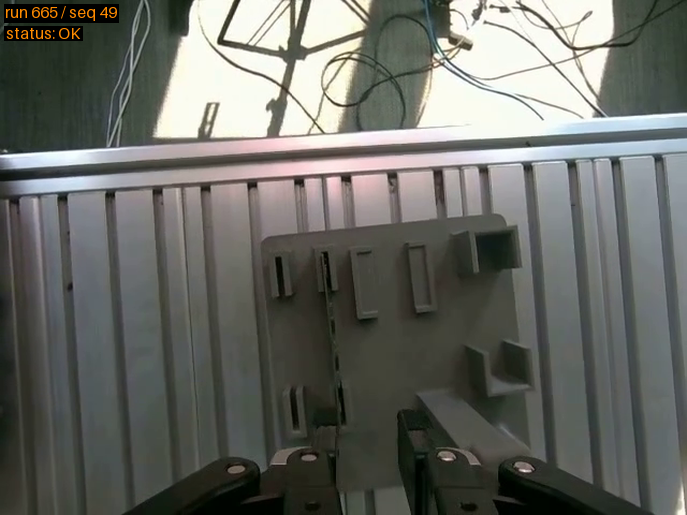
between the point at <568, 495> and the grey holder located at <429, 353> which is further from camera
The grey holder located at <429, 353>.
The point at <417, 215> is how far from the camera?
About 36.3 centimeters.
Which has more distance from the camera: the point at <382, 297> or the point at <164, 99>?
The point at <164, 99>.
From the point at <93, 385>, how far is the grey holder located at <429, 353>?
About 28.0 centimeters.
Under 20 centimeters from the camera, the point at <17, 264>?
No.
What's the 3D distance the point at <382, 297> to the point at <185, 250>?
About 17.0 centimeters.
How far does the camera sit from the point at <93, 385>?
About 35.0 centimeters.
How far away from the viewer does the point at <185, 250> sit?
About 35.8 centimeters.
